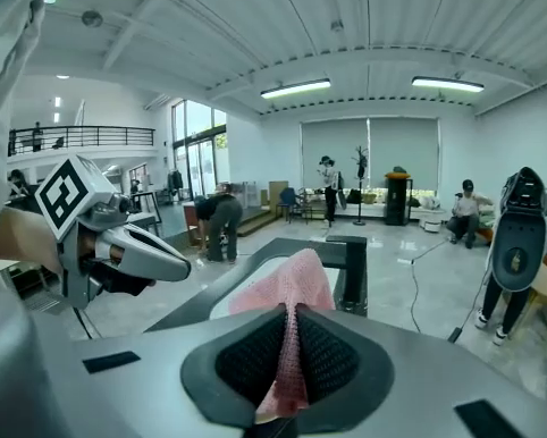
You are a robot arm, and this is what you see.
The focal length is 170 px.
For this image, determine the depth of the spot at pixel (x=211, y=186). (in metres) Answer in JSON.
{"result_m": 5.1}
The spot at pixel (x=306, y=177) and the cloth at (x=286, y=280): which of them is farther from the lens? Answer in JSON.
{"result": "spot at pixel (x=306, y=177)"}
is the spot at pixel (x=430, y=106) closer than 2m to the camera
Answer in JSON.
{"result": false}
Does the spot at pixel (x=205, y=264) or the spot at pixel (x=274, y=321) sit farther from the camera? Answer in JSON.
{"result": "spot at pixel (x=205, y=264)"}
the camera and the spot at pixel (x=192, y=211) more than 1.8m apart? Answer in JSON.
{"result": true}
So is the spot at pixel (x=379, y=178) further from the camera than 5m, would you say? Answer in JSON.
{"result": false}
